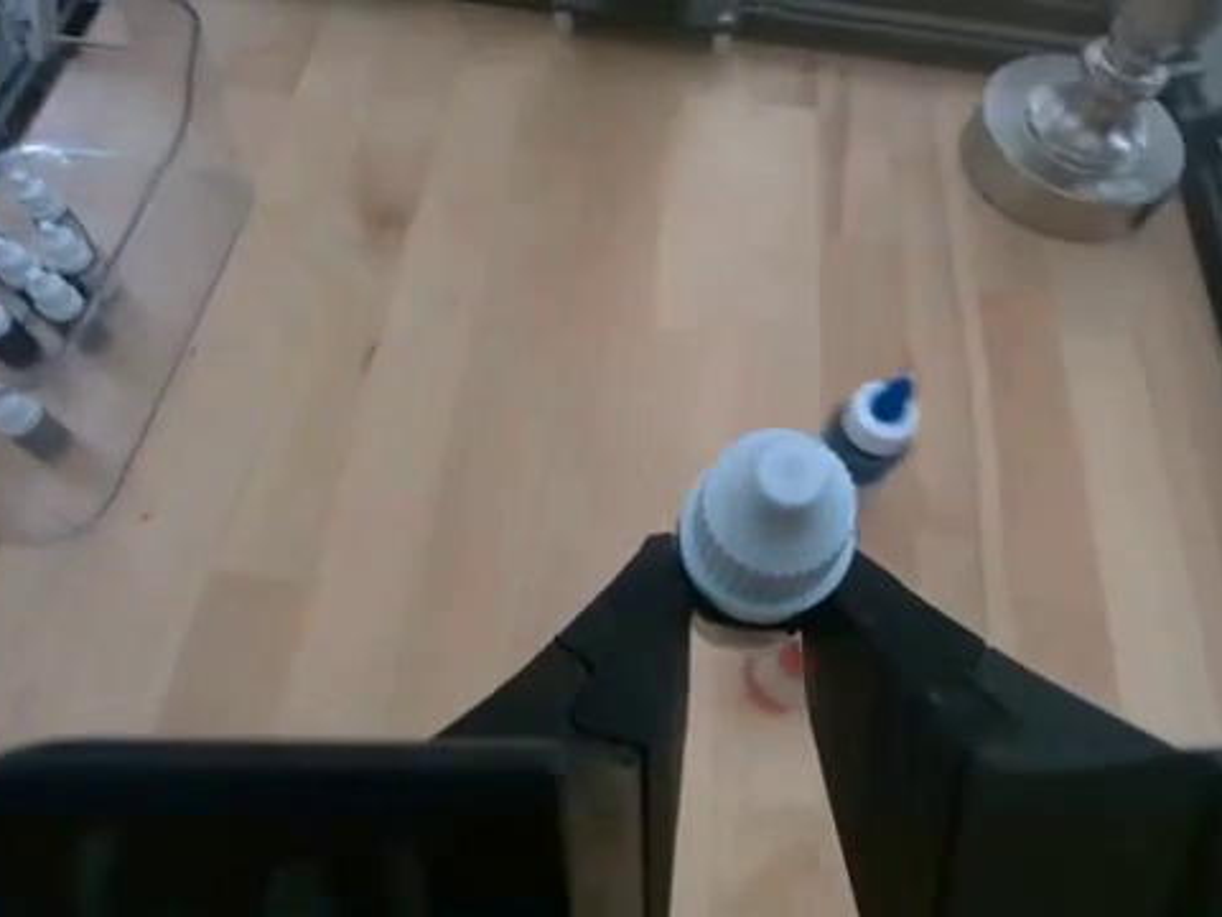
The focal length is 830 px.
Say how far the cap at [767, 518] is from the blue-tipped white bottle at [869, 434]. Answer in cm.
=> about 26.6 cm
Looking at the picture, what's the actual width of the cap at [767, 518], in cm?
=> about 1.8 cm
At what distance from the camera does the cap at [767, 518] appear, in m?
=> about 0.074 m
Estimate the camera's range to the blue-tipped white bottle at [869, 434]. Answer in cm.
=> about 32.9 cm
